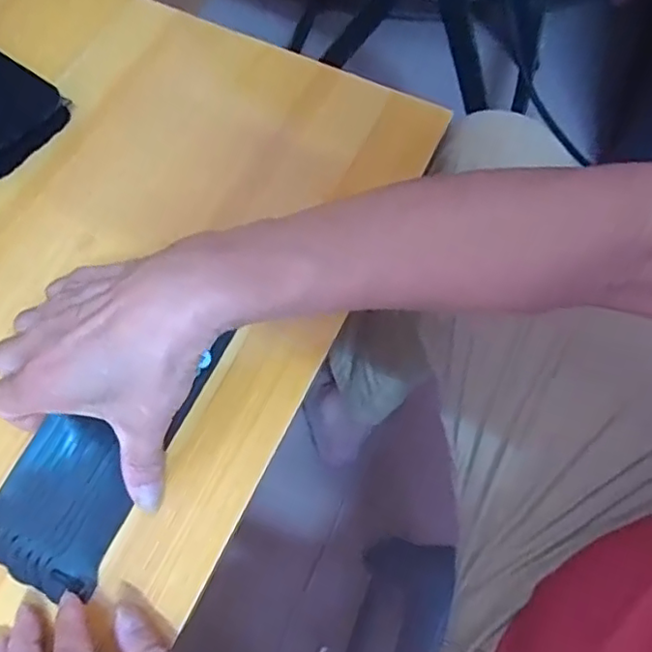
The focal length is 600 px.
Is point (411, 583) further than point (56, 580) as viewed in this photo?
Yes

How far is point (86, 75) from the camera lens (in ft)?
1.553

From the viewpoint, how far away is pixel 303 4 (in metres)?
1.364

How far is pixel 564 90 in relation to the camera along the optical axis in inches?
51.27

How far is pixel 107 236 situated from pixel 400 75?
1041mm

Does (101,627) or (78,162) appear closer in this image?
(101,627)

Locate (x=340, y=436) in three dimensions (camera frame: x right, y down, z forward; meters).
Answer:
(0.019, 0.146, 0.788)

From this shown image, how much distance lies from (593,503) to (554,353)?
111mm

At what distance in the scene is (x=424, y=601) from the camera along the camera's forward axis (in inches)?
28.07

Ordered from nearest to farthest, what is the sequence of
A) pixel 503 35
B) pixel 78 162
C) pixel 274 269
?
pixel 274 269
pixel 78 162
pixel 503 35

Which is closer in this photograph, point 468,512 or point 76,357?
point 76,357

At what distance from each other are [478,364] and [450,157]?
0.168m

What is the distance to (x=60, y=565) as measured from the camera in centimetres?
30.8

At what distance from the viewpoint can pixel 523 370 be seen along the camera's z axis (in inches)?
18.97

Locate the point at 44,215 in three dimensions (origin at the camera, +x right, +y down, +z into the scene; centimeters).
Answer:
(-20.6, -8.1, 42.5)

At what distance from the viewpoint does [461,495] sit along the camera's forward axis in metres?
0.491

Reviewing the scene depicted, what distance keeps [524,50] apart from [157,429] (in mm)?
1365

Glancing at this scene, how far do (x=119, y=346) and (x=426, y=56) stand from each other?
1171 millimetres

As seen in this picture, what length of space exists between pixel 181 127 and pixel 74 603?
0.340m

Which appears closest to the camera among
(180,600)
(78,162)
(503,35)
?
(180,600)

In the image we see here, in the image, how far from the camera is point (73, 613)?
279 mm

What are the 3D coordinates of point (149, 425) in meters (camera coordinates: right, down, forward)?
(-0.092, 0.052, 0.303)

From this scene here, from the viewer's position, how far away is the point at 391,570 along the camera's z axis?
0.732 m
